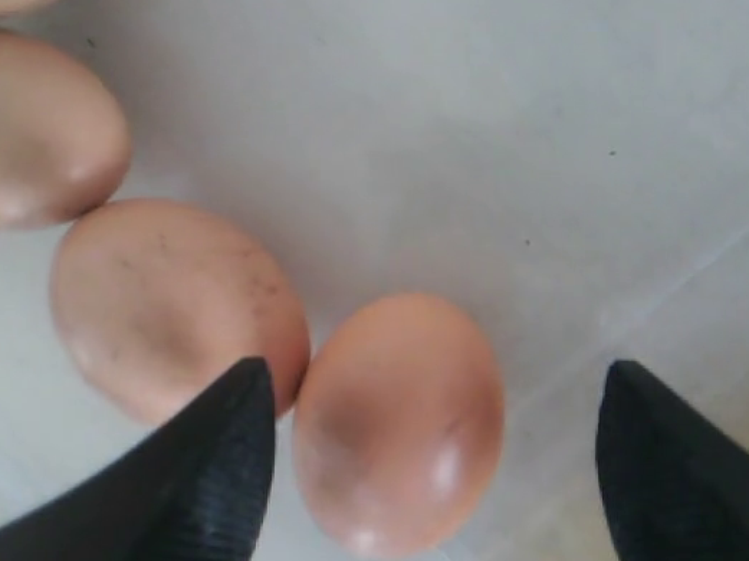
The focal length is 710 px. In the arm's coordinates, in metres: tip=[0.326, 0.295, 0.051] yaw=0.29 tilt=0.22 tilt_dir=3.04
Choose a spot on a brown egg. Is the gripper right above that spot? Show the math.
Brown egg: pixel (400, 404)
Where the gripper would land: (454, 375)
Gap right in the picture ~ -0.008 m
Gap up in the picture ~ -0.004 m
Picture right, in the arm's axes = (cos(yaw), sin(yaw)) = (cos(0.29), sin(0.29)) = (0.958, 0.286)
Picture up, in the arm's axes = (-sin(yaw), cos(yaw)) = (-0.286, 0.958)
Move = gap right * picture right + gap up * picture up = -0.008 * (0.958, 0.286) + (-0.004) * (-0.286, 0.958) = (-0.007, -0.006) m
Target = tip + move = (0.326, 0.295) + (-0.007, -0.006) = (0.319, 0.289) m
Length of the move = sqrt((-0.007)**2 + (-0.006)**2) = 0.009 m
Lined up (within 0.02 m)? 0.009 < 0.02, so yes
